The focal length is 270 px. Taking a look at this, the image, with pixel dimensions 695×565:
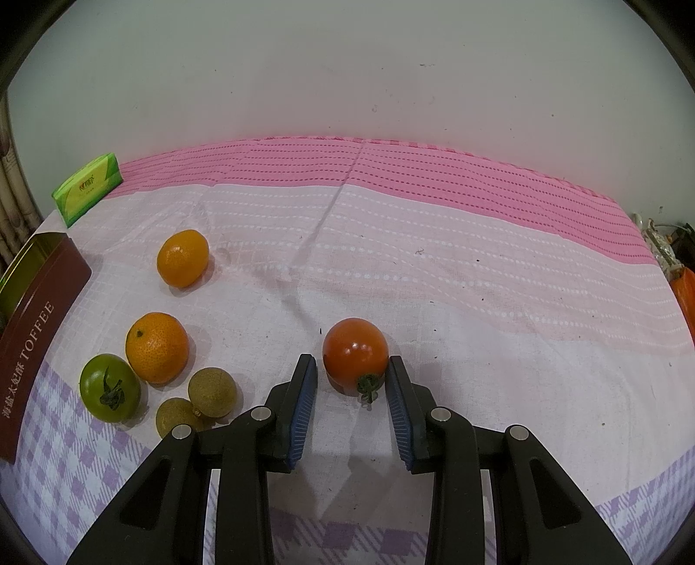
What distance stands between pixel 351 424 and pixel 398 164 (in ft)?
0.892

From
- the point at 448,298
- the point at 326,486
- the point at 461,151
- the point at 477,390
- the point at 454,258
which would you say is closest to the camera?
the point at 326,486

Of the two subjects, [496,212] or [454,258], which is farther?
[496,212]

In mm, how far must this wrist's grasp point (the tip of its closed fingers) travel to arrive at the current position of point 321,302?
39

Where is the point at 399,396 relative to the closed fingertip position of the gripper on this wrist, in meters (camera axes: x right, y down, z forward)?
(0.017, 0.000, -0.041)

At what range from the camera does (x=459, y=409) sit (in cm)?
11.0

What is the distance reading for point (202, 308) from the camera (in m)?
0.148

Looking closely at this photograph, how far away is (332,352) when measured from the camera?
10.8 cm

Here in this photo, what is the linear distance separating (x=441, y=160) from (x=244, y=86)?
0.298m

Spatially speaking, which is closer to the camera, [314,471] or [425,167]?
[314,471]

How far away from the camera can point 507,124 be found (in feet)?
0.870

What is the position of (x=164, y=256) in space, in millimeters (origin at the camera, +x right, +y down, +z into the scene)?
(-117, -23, 141)

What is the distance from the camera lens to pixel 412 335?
0.136 meters

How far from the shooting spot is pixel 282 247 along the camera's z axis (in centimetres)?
17.8

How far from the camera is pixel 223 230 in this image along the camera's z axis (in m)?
0.196

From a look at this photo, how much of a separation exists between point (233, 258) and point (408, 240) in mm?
125

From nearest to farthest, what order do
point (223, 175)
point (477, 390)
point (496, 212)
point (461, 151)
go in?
point (477, 390)
point (496, 212)
point (223, 175)
point (461, 151)

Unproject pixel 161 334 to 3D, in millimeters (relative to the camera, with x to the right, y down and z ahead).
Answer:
(-92, 21, 108)

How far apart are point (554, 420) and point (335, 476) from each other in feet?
0.386

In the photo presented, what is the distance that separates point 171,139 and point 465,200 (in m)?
0.487

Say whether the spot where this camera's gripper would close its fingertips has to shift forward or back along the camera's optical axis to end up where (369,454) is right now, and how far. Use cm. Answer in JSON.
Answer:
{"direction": "back", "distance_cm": 3.0}

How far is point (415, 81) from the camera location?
0.255 m

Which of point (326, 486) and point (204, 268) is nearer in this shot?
point (326, 486)

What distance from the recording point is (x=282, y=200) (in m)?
0.224

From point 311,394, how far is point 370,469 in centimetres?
4.2

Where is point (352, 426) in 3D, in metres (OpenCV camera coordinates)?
(0.002, 0.058, 0.107)

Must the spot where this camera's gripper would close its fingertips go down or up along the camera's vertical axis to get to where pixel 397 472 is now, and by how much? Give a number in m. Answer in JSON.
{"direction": "down", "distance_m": 0.039}
